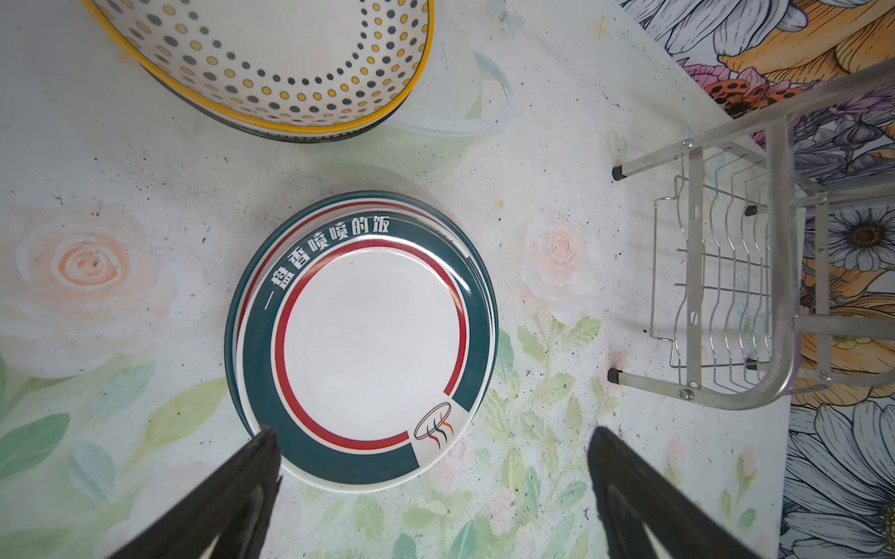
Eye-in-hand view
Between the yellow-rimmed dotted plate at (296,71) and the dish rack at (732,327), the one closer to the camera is the yellow-rimmed dotted plate.
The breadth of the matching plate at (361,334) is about eight inches.
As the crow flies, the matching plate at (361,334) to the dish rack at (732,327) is twenty-two inches.
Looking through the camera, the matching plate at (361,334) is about ten inches away.
